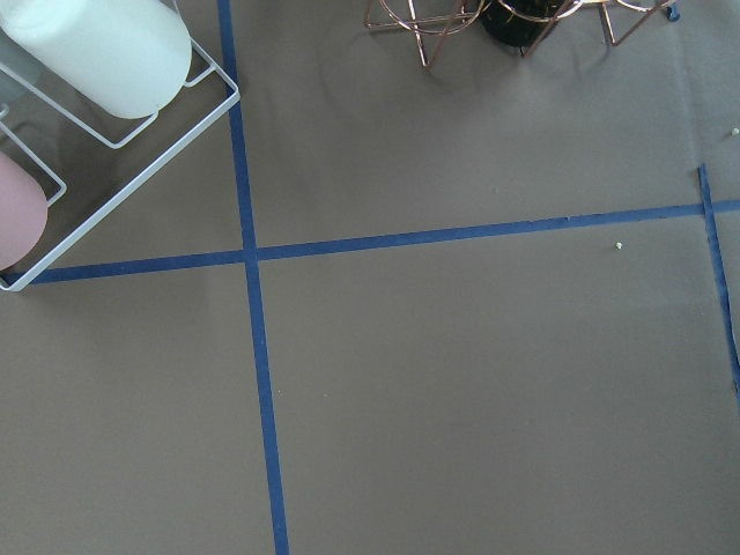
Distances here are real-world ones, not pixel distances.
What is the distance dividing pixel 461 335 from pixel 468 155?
0.152 metres

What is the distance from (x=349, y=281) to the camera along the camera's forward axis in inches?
16.99

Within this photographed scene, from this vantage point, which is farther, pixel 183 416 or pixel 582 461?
pixel 582 461

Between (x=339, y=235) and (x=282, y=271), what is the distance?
0.054 meters

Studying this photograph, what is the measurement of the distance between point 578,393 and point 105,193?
41.1cm

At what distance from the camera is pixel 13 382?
392 millimetres

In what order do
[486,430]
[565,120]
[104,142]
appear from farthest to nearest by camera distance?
1. [565,120]
2. [486,430]
3. [104,142]

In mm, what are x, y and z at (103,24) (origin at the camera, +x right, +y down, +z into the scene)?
(-138, -132, 277)

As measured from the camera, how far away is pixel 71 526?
1.272 feet

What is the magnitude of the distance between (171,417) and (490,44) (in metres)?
0.404

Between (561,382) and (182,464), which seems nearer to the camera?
(182,464)

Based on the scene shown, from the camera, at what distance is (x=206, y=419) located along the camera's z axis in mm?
407

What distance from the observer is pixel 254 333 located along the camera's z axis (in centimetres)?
41.8

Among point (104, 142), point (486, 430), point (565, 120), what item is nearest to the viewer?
point (104, 142)

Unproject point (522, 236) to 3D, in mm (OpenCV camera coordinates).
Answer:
(128, -37, 454)

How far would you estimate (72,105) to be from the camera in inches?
16.32

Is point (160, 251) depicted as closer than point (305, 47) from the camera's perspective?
Yes

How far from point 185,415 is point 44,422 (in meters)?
0.100

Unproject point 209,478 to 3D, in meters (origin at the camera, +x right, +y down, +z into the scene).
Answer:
(-0.121, 0.148, 0.404)

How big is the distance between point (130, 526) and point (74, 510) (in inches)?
1.62

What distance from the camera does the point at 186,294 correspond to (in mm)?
414

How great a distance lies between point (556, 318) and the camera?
1.481ft

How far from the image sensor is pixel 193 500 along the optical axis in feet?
1.314
